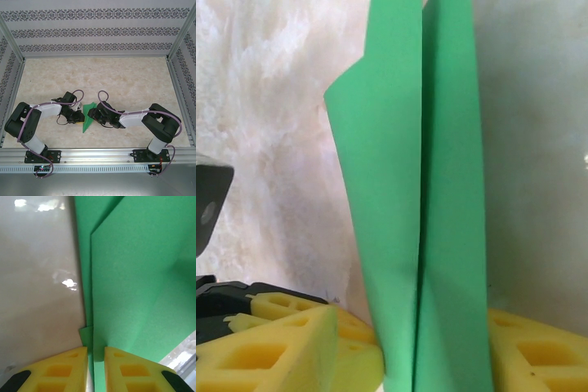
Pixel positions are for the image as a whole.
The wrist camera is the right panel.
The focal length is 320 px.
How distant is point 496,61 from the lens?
88 mm

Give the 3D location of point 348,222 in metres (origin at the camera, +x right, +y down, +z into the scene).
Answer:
(-0.021, 0.013, 0.153)

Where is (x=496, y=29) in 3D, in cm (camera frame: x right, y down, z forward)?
(2.9, -4.6, 8.7)

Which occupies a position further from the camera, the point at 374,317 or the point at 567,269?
the point at 374,317

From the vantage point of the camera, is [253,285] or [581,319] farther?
[253,285]

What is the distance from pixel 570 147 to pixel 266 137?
0.607 feet

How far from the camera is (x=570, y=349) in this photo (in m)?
0.07

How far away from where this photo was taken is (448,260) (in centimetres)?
7.9

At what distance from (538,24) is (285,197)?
166 millimetres

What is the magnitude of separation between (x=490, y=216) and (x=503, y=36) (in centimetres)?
5.0

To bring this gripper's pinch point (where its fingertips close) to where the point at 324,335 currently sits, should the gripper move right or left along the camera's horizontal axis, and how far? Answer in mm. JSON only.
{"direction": "left", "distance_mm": 20}

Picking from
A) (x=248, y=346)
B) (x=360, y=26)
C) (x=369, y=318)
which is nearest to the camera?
(x=248, y=346)

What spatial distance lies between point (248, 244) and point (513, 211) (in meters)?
0.24

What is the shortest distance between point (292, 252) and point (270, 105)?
92 mm

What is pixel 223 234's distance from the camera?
0.32 meters

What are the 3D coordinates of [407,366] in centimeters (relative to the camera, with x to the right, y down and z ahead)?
(0.5, 5.7, 10.6)

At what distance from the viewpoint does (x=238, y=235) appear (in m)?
0.29

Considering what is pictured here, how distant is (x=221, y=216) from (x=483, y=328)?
31.0cm

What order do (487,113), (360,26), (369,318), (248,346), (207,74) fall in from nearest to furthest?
(248,346) < (487,113) < (360,26) < (369,318) < (207,74)

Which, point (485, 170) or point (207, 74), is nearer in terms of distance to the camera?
point (485, 170)

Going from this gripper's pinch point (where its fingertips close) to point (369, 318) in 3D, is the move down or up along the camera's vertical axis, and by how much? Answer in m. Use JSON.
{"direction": "down", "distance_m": 0.021}

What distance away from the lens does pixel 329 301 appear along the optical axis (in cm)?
17.8

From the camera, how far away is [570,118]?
0.250 ft

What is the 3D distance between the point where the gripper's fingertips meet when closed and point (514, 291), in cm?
3.4

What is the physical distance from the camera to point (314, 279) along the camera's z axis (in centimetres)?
18.7

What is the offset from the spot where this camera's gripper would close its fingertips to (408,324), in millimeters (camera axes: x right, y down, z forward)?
(2, 5, 10)

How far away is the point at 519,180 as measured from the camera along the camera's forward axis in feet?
0.29
